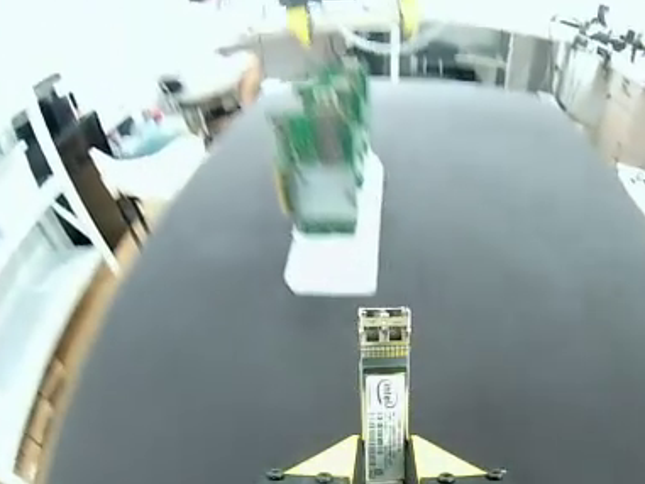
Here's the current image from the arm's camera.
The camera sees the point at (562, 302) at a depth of 27.8 centimeters.
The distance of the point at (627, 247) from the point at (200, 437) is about 49.9 centimeters.
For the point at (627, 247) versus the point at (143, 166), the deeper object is the point at (143, 166).
